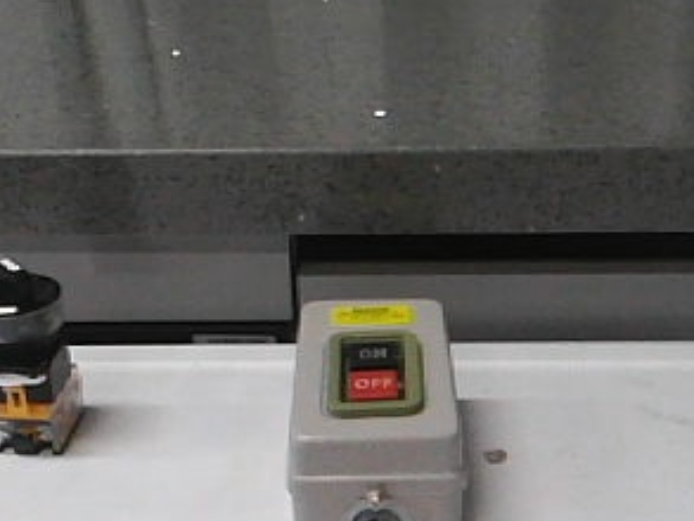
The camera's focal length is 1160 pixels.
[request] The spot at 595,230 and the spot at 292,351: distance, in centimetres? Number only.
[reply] 14.4
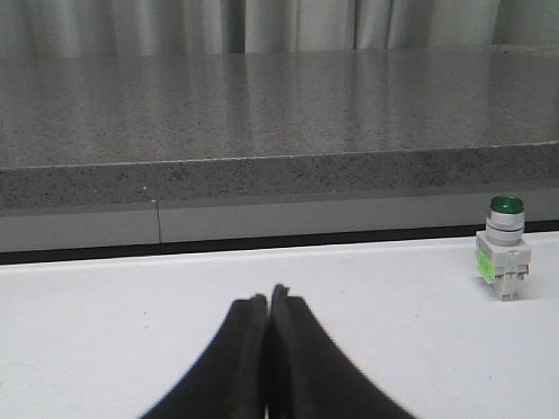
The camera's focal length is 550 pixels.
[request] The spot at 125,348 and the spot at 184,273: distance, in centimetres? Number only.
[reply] 11.0
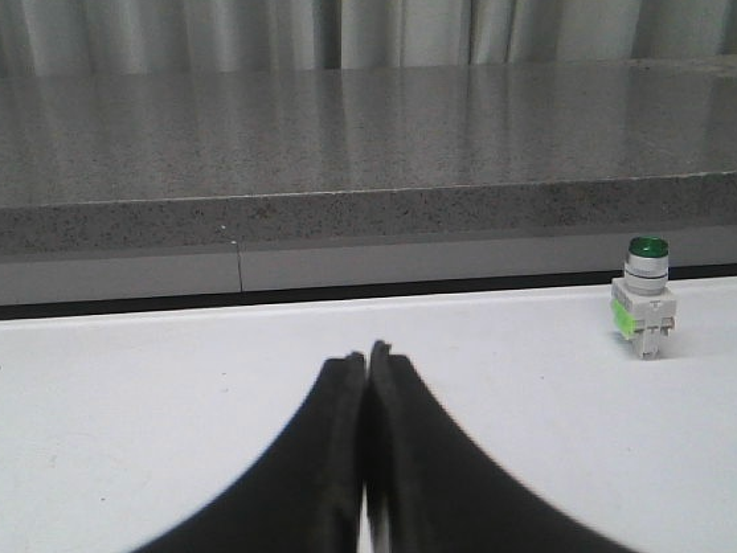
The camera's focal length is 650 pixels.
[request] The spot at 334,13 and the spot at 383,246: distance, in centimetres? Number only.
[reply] 69.1
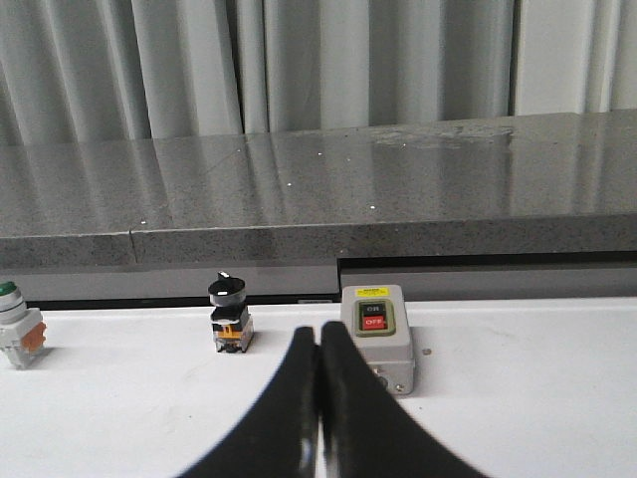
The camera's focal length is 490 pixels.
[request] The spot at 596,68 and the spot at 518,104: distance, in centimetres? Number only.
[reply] 16.1
